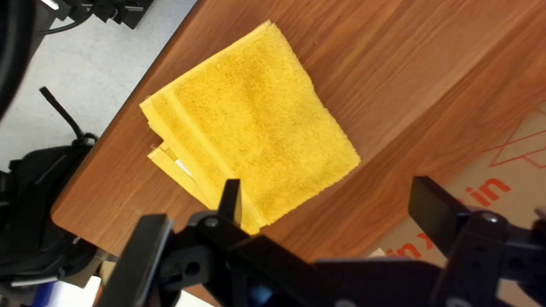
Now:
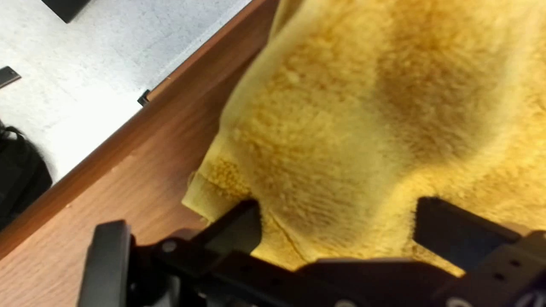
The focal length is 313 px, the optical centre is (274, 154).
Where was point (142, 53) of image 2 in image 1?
hidden
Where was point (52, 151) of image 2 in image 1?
hidden
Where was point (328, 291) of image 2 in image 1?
on the gripper
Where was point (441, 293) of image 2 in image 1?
on the gripper
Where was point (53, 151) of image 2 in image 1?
hidden
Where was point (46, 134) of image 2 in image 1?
hidden
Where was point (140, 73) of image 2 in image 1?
hidden
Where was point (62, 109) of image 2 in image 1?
hidden
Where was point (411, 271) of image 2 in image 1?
on the gripper
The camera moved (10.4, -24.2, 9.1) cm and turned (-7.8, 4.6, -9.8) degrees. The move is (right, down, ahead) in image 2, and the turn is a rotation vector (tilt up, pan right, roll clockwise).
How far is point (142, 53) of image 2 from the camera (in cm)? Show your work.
Match in image 1: hidden, so can't triangulate
Estimated depth: about 88.1 cm
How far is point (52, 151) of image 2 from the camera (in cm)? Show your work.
Match in image 1: hidden, so can't triangulate
Estimated depth: about 104.6 cm
